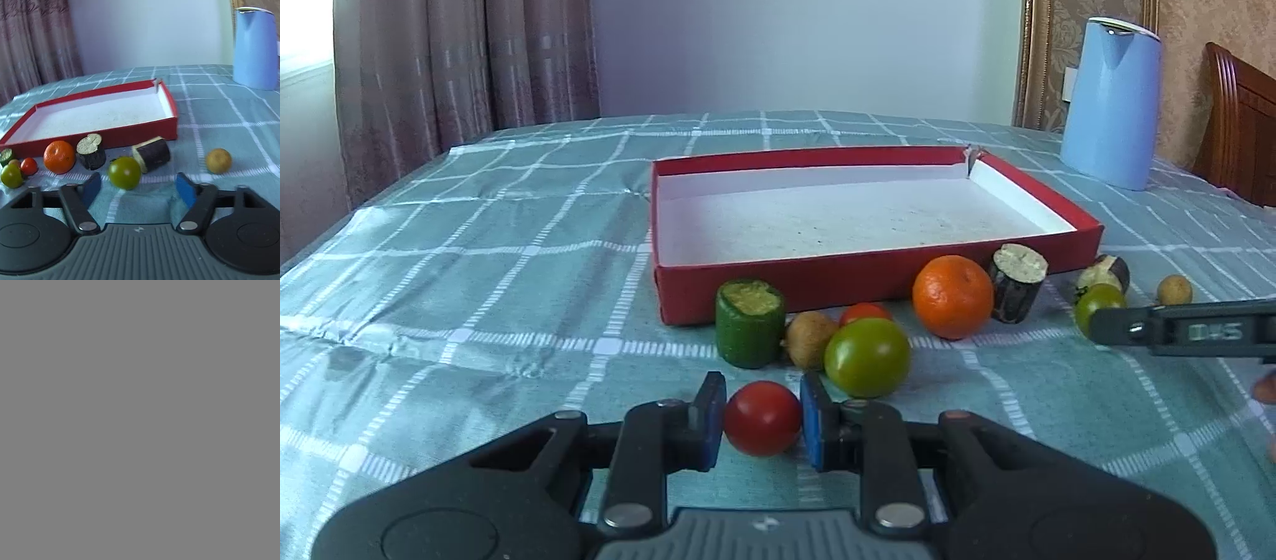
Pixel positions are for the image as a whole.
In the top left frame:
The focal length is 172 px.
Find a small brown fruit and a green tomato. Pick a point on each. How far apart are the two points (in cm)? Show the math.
Small brown fruit: at (218, 161), depth ≈ 16.6 cm
Green tomato: at (124, 172), depth ≈ 16.6 cm
Offset across the image ≈ 9.9 cm
Depth offset = 16.6 − 16.6 = 0.0 cm
Total distance = √(offset across the image² + depth offset²) = √(9.9² + 0.0²) = 9.9 cm
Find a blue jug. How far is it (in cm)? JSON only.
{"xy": [255, 48], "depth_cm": 33.5}
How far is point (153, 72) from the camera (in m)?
0.588
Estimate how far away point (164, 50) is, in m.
1.078
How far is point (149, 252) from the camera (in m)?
0.044
